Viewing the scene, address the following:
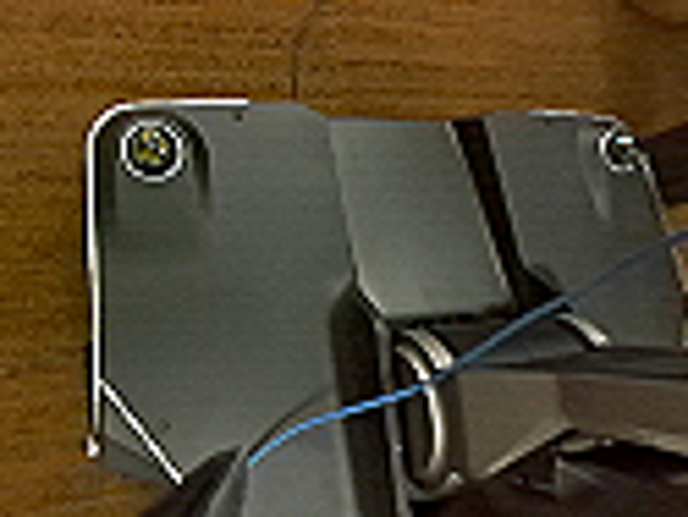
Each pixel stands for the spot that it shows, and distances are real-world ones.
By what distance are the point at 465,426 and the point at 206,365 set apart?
204 mm

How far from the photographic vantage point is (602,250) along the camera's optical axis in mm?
582

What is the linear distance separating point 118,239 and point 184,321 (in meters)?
0.088

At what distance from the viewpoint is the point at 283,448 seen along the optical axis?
0.393 m

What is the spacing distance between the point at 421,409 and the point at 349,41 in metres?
0.570

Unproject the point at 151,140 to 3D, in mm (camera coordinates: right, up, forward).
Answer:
(-166, 102, 422)

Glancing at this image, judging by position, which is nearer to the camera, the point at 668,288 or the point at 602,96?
the point at 668,288

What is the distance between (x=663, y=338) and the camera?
58.3 centimetres

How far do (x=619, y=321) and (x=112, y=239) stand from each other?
0.524 metres

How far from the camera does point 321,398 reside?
0.416 m

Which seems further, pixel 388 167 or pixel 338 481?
pixel 388 167

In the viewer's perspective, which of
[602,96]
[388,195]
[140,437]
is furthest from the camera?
[602,96]

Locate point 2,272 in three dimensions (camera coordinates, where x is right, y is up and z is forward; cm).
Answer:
(-35.4, -1.4, 50.0)

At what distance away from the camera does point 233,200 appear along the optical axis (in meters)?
0.447

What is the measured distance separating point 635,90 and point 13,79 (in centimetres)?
99.2

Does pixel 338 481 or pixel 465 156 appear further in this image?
pixel 465 156

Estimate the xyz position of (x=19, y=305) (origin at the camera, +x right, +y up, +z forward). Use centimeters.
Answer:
(-33.6, -4.9, 50.0)

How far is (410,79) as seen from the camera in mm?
738

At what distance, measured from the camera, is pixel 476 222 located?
565 millimetres

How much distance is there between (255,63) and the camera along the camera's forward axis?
0.699m

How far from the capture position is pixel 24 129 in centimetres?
55.6

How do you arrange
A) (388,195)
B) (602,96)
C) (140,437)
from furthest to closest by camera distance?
(602,96) → (388,195) → (140,437)
